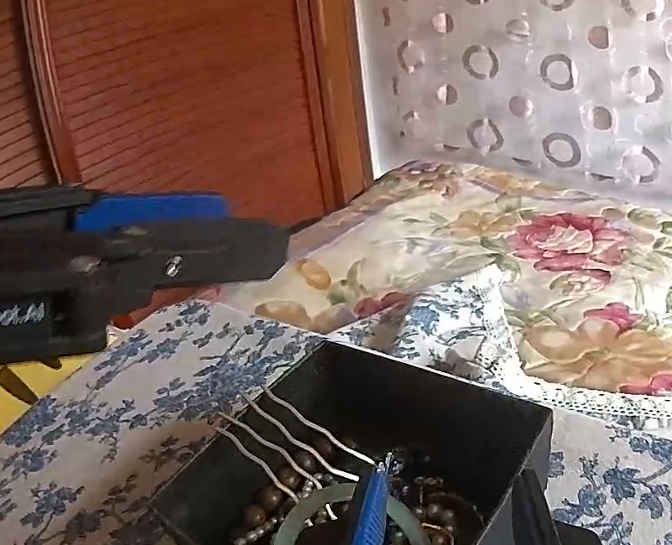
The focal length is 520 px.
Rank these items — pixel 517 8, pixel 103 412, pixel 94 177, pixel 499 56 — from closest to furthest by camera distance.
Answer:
pixel 103 412 < pixel 94 177 < pixel 517 8 < pixel 499 56

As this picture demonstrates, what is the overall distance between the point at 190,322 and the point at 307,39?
40.98 inches

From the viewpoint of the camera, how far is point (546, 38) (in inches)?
68.40

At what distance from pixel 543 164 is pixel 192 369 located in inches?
75.91

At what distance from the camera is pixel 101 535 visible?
0.255 meters

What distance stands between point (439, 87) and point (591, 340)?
1.668 metres

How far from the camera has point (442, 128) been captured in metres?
2.199

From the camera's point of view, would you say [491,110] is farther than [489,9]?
Yes

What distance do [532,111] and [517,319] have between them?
4.615 feet

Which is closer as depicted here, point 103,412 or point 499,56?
point 103,412

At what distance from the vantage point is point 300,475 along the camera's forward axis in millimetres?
218

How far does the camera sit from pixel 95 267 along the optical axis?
0.098m

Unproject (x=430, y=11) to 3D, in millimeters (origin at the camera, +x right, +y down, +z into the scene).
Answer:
(338, -1121, 1974)

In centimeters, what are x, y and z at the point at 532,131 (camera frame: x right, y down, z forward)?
(76.6, -59.9, 195.0)

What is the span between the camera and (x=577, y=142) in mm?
1848

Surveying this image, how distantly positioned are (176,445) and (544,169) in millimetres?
2002

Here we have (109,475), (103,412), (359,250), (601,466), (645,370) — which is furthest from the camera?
(359,250)

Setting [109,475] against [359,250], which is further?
[359,250]

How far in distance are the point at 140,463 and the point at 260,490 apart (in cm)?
10.7

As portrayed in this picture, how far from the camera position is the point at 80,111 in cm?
84.8

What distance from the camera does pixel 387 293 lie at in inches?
38.27

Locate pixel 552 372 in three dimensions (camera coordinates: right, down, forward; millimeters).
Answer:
(305, 139, 676)

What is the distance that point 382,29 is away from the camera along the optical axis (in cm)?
214.4
